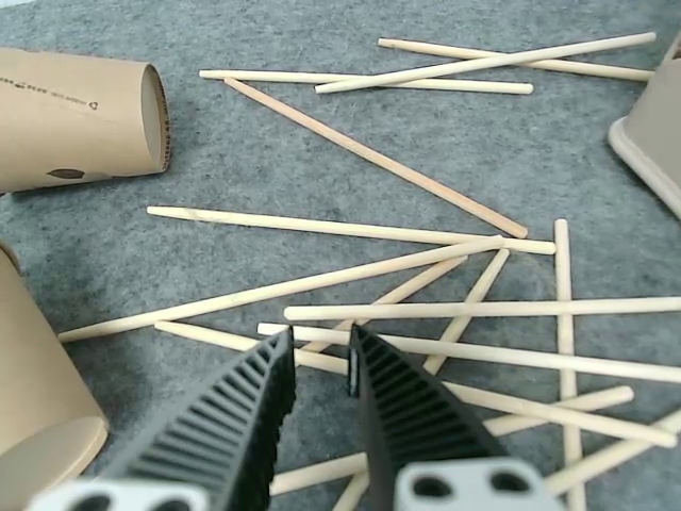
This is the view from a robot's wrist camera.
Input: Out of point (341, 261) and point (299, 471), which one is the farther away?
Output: Of the two, point (341, 261) and point (299, 471), the farther is point (341, 261).
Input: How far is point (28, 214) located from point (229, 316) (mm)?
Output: Straight-line distance, point (28, 214) to point (229, 316): 113 millimeters.
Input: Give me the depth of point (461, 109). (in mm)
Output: The picture puts point (461, 109) at a depth of 249 millimeters.
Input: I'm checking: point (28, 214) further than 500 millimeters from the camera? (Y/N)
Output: N
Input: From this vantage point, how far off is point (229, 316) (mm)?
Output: Judging by eye, point (229, 316) is 203 millimeters from the camera.
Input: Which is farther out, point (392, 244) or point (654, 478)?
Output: Comparing how far point (392, 244) and point (654, 478) are from the camera, the farther is point (392, 244).
